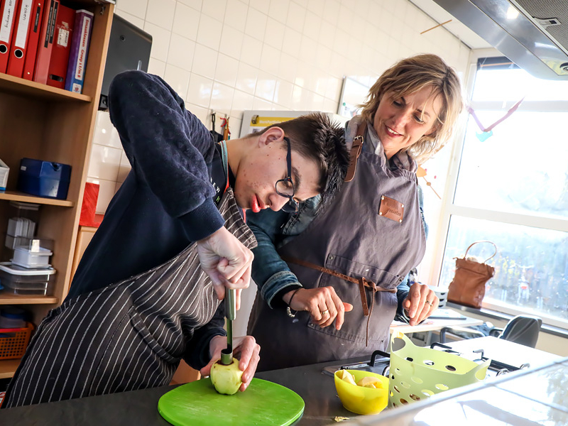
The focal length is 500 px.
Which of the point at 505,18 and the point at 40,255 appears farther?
the point at 40,255

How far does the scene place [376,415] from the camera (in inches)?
8.7

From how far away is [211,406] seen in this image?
0.86 meters

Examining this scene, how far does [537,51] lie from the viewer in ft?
4.03

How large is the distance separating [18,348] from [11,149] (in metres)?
0.88

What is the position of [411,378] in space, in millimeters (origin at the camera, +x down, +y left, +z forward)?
(289, -222, 876)

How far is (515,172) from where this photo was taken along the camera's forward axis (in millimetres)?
4503

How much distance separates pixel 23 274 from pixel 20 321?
0.25 m

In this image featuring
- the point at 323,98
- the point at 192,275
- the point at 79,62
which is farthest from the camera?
the point at 323,98

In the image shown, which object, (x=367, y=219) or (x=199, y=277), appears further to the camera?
(x=367, y=219)

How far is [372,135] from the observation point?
1.46m

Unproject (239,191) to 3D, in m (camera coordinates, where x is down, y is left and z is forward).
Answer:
(-0.05, 0.10, 1.12)

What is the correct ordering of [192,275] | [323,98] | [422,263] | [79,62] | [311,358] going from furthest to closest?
[422,263], [323,98], [79,62], [311,358], [192,275]

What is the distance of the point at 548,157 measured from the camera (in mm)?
4341

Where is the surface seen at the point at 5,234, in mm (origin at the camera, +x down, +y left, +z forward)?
(99, 1278, 2279)

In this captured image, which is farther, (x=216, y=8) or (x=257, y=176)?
(x=216, y=8)

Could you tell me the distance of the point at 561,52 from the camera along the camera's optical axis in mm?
1205

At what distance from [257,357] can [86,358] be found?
0.33 meters

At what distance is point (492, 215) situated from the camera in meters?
4.53

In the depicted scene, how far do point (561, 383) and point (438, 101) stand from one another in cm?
121

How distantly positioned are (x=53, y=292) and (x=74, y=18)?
3.80ft

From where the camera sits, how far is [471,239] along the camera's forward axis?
476 cm

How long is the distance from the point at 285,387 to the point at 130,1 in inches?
90.3
